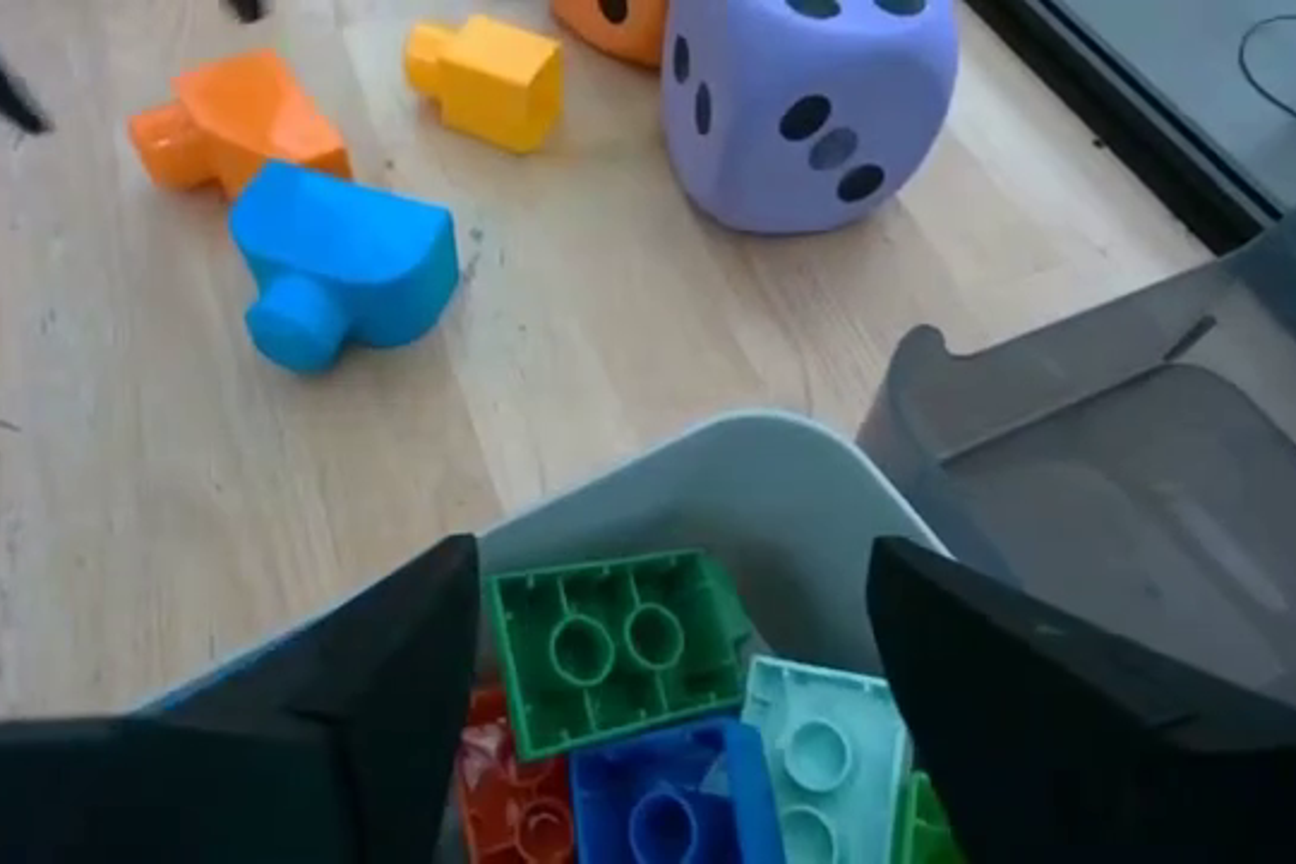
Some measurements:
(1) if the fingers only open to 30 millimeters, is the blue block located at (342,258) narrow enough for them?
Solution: Nope
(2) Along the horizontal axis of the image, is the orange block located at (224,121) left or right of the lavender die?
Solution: left
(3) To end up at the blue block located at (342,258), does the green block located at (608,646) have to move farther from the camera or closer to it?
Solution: farther
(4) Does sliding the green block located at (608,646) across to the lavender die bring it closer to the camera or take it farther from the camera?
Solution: farther
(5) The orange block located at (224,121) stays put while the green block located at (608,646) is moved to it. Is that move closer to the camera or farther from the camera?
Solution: farther
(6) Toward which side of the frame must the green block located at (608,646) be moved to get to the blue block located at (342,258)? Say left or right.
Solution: left
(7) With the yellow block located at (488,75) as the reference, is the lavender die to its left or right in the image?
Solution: right
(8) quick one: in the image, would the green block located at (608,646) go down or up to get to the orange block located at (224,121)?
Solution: up
